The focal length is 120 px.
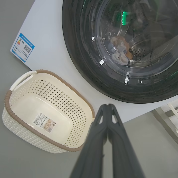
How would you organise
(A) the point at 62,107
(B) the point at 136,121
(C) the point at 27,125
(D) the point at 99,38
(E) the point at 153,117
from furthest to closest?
(E) the point at 153,117
(B) the point at 136,121
(A) the point at 62,107
(D) the point at 99,38
(C) the point at 27,125

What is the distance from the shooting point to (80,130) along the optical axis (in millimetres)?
503

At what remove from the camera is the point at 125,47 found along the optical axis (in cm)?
47.2

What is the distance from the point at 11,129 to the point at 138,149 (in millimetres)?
812

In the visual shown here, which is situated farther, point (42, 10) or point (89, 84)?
point (89, 84)

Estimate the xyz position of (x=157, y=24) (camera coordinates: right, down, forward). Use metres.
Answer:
(0.220, -0.209, 0.351)

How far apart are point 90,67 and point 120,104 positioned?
0.220 metres

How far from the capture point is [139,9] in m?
0.353

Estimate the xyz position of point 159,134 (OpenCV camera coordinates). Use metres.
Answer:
(0.778, 0.521, 1.236)

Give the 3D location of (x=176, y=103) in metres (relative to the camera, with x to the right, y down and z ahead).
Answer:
(1.124, 0.199, 1.391)

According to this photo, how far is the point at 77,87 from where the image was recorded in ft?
1.795

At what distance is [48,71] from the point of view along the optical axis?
0.475 meters

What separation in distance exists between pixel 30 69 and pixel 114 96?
40.4 cm

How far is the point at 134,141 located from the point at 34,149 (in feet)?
2.225

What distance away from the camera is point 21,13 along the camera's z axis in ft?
2.391

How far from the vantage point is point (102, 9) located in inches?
14.13

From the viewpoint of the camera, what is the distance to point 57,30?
424 millimetres

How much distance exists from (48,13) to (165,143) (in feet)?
5.101

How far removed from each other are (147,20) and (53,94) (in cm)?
46.3

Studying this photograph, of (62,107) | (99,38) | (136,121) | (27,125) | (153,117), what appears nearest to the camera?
(27,125)

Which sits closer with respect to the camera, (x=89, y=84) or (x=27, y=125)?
(x=27, y=125)

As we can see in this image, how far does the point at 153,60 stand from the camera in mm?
412

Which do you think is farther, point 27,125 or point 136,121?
point 136,121
